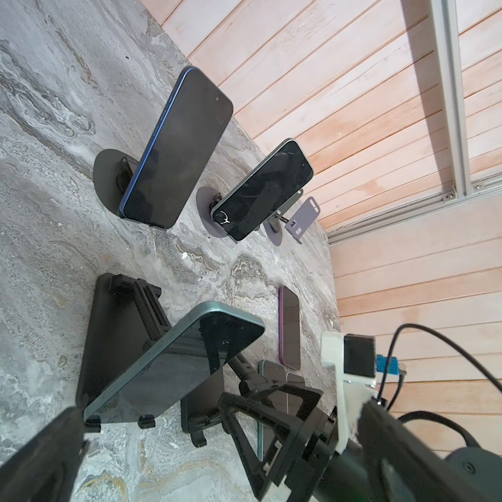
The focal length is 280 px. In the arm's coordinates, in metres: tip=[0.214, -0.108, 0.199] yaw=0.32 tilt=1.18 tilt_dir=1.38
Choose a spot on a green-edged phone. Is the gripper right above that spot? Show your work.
Green-edged phone: pixel (173, 369)
Spot straight below the gripper: (23, 414)
Offset right in the picture: about 0.060 m
Offset up in the picture: about 0.026 m
Picture right, in the arm's axes = (cos(yaw), sin(yaw)) = (cos(0.32), sin(0.32)) = (0.949, 0.315)
Picture up, in the arm's axes = (-sin(yaw), cos(yaw)) = (-0.315, 0.949)
Move = offset right * picture right + offset up * picture up = 0.060 * (0.949, 0.315) + 0.026 * (-0.315, 0.949) = (0.049, 0.044) m
Target = tip + move = (0.214, -0.108) + (0.049, 0.044) = (0.263, -0.064) m
Distance to move = sqrt(0.049^2 + 0.044^2) = 0.066 m
Lined up (within 0.02 m)? 0.066 >= 0.02, so no
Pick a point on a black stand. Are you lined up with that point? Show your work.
Black stand: pixel (112, 339)
Spot straight below the gripper: (23, 414)
Offset right in the picture: about 0.055 m
Offset up in the picture: about 0.058 m
Picture right, in the arm's axes = (cos(yaw), sin(yaw)) = (cos(0.32), sin(0.32)) = (0.949, 0.315)
Picture up, in the arm's axes = (-sin(yaw), cos(yaw)) = (-0.315, 0.949)
Move = offset right * picture right + offset up * picture up = 0.055 * (0.949, 0.315) + 0.058 * (-0.315, 0.949) = (0.034, 0.072) m
Target = tip + move = (0.214, -0.108) + (0.034, 0.072) = (0.248, -0.036) m
Distance to move = sqrt(0.034^2 + 0.072^2) = 0.080 m
Lined up (within 0.02 m)? 0.080 >= 0.02, so no
